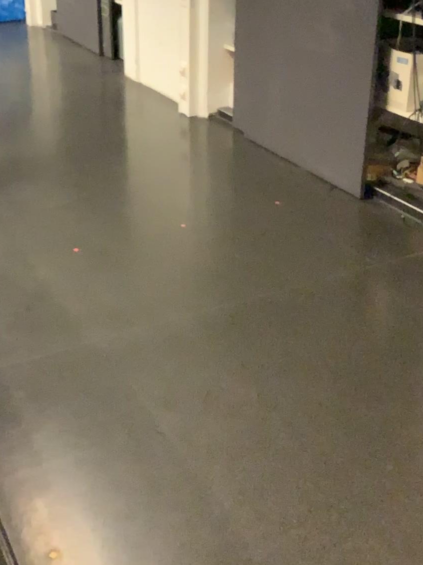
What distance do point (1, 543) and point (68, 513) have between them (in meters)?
0.17

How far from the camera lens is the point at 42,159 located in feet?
13.6

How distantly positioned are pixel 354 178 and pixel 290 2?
0.92m

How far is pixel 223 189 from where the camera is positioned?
150 inches

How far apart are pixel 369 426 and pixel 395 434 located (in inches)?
2.8

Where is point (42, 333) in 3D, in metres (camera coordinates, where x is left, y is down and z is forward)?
(0.57, 0.17, 2.70)

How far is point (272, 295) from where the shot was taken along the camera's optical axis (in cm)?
295

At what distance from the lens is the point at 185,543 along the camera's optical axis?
1927mm

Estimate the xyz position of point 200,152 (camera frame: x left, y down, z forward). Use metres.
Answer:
(0.06, -0.70, 4.28)

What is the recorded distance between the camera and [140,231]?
3.41 meters

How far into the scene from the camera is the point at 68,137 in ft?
14.6

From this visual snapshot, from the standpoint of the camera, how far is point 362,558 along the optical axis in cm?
190

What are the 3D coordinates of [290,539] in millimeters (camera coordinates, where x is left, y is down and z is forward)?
(-180, 590, 1947)

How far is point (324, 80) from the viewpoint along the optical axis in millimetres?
3717

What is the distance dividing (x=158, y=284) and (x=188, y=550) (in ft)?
4.17

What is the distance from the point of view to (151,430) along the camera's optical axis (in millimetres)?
2276

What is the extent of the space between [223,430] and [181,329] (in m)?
0.54
